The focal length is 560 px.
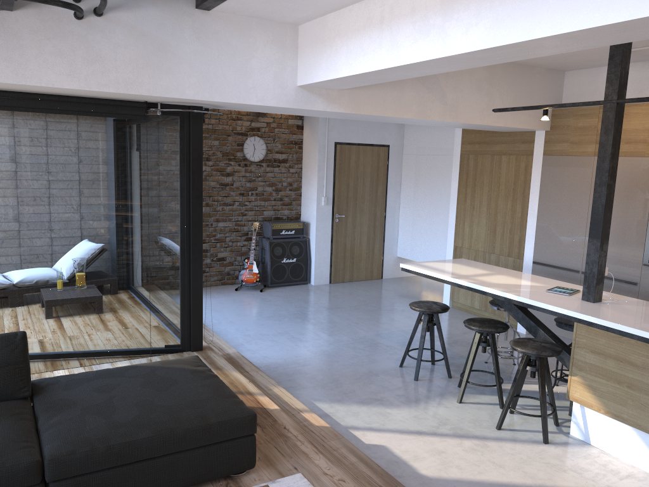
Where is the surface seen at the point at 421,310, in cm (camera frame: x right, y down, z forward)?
(83, 50, 484)

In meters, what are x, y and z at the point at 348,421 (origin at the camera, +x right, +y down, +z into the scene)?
(0.17, 1.23, 4.07)

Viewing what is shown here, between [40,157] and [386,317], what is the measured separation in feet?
13.6

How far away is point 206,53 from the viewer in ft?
13.0

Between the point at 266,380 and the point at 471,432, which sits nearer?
the point at 471,432

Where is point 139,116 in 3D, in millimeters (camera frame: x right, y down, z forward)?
(-1402, -1022, 4250)

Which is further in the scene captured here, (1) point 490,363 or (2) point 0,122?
(1) point 490,363

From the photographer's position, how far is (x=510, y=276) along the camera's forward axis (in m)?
4.96

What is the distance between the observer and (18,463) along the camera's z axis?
239 cm

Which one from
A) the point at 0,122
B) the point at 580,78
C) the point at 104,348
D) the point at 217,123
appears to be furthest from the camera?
the point at 217,123

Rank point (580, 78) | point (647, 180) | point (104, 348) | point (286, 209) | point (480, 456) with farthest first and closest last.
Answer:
point (286, 209) > point (580, 78) > point (647, 180) > point (104, 348) > point (480, 456)

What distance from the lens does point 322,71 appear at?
4.03 m

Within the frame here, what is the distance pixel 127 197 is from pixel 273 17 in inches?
71.3

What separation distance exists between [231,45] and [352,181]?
458 cm

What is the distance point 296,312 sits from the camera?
272 inches

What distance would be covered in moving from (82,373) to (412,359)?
3.10 meters

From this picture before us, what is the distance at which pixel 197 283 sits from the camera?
4.73 m

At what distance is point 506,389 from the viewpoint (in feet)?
15.6

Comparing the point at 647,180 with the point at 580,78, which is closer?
the point at 647,180

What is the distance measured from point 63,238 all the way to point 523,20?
144 inches

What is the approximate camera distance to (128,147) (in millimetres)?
4462

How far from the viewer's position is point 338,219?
27.8ft

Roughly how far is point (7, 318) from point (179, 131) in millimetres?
2014
